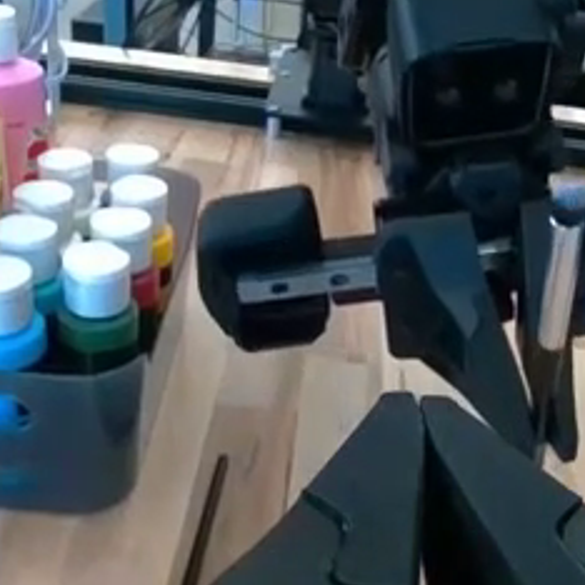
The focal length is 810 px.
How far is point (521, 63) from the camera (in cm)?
24.2
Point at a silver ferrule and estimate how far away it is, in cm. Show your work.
Position in the image: (563, 233)
Edges: (552, 351), (567, 227)
Apparent span = √((567 - 552)² + (351 - 227)²) = 125 px
Physical span ≈ 3.8 cm
Depth = focal length · physical span / apparent span = 810 · 3.8 / 125 = 24.6 cm
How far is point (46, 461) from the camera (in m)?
0.329
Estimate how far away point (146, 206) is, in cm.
38.5
